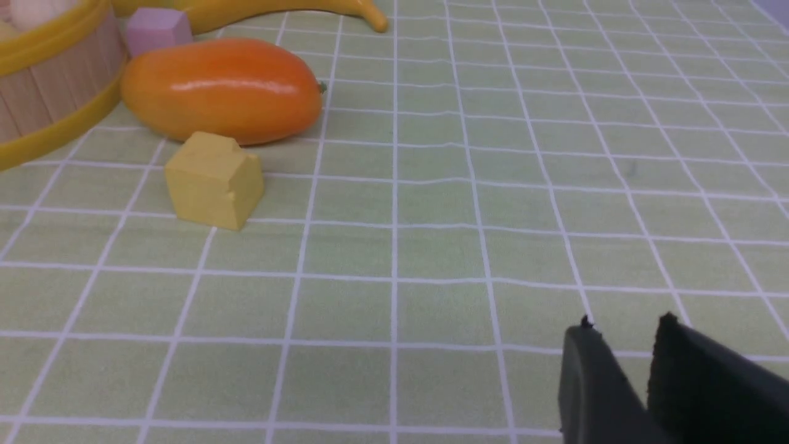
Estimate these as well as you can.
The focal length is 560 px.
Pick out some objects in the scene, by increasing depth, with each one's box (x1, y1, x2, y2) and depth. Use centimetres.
- yellow wooden block: [165, 132, 264, 231], 27.6 cm
- orange toy vegetable: [121, 38, 325, 146], 31.9 cm
- round wooden bowl: [0, 0, 128, 171], 32.2 cm
- purple block: [126, 7, 194, 57], 38.2 cm

